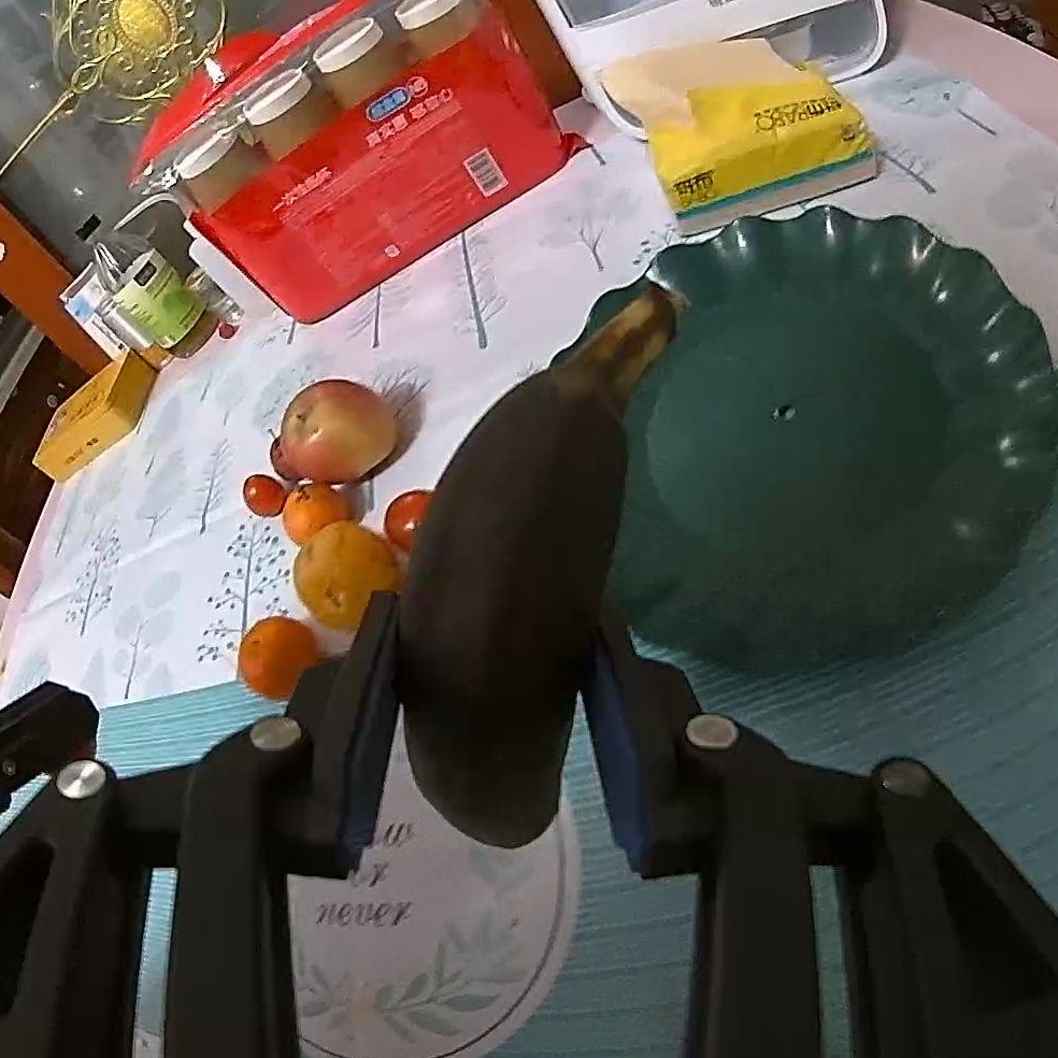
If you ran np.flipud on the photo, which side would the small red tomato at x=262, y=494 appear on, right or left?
Left.

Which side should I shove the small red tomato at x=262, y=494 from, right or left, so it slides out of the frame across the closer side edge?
Right.

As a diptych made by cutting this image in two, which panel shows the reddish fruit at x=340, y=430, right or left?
Left.

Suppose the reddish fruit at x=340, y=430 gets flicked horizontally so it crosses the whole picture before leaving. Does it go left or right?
Right.

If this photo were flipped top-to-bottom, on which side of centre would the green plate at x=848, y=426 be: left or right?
Right.

